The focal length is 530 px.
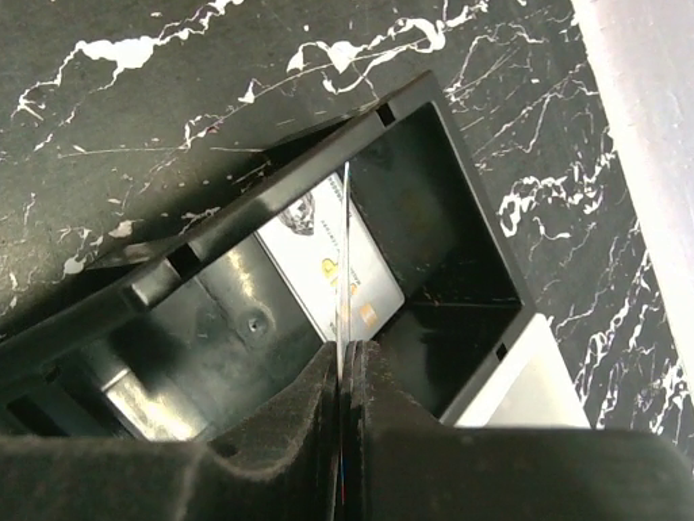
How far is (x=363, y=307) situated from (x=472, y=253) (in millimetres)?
65

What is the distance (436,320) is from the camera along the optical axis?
0.265 m

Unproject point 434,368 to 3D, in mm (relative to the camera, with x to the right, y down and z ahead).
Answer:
(39, 48, 231)

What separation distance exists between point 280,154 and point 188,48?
0.057 metres

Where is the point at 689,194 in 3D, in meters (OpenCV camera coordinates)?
(0.311, -0.061, 0.468)

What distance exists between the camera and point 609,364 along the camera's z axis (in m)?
0.445

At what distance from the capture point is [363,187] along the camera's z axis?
0.266 m

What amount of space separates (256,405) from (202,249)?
0.371ft

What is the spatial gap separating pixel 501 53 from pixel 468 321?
0.210m

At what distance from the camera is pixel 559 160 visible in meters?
0.405

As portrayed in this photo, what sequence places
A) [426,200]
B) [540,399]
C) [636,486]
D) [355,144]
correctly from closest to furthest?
1. [636,486]
2. [355,144]
3. [426,200]
4. [540,399]

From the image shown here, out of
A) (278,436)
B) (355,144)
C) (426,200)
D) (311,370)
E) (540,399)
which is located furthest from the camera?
(540,399)

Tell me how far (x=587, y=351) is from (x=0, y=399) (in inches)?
15.83

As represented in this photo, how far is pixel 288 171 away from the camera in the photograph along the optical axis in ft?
0.541

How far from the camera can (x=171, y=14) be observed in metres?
0.225

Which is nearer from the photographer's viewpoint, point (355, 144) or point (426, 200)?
point (355, 144)

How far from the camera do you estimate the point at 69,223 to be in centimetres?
19.8

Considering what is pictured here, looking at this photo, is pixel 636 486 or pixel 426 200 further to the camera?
pixel 426 200

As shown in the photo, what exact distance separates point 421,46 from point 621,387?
34.4cm

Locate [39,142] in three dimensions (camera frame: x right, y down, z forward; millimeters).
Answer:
(-108, -41, 194)

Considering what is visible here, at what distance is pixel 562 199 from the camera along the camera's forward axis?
406mm

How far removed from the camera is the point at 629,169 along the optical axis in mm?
481

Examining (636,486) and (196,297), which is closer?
(636,486)
